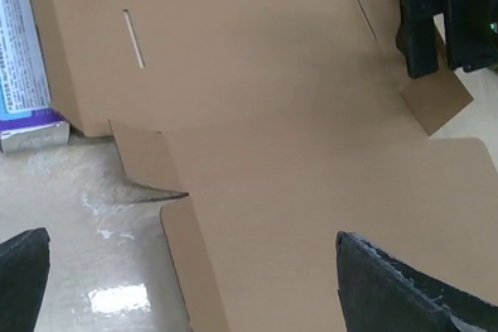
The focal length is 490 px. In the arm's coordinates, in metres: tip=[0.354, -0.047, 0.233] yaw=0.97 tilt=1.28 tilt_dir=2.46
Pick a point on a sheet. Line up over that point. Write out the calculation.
Sheet: pixel (310, 105)
Spot straight below the gripper: (115, 321)
Error right in the picture ≈ 0.164 m
Error up in the picture ≈ 0.197 m
Picture right, in the arm's axes = (cos(yaw), sin(yaw)) = (cos(0.97), sin(0.97)) = (0.565, 0.825)
Picture up, in the arm's axes = (-sin(yaw), cos(yaw)) = (-0.825, 0.565)
Move = error right × picture right + error up × picture up = 0.164 × (0.565, 0.825) + 0.197 × (-0.825, 0.565) = (-0.070, 0.247) m
New position = tip + move = (0.354, -0.047) + (-0.070, 0.247) = (0.284, 0.200) m
Length of the move = √((-0.070)² + 0.247²) = 0.257 m
Lined up to begin with (within 0.02 m)? 0.257 ≥ 0.02, so no
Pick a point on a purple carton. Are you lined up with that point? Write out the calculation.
Purple carton: pixel (9, 29)
Spot straight below the gripper: (115, 321)
Error right in the picture ≈ -0.096 m
Error up in the picture ≈ 0.191 m
Picture right, in the arm's axes = (cos(yaw), sin(yaw)) = (cos(0.97), sin(0.97)) = (0.565, 0.825)
Picture up, in the arm's axes = (-sin(yaw), cos(yaw)) = (-0.825, 0.565)
Move = error right × picture right + error up × picture up = -0.096 × (0.565, 0.825) + 0.191 × (-0.825, 0.565) = (-0.212, 0.029) m
New position = tip + move = (0.354, -0.047) + (-0.212, 0.029) = (0.142, -0.018) m
Length of the move = √((-0.212)² + 0.029²) = 0.214 m
Lined up (within 0.02 m)? 0.214 ≥ 0.02, so no
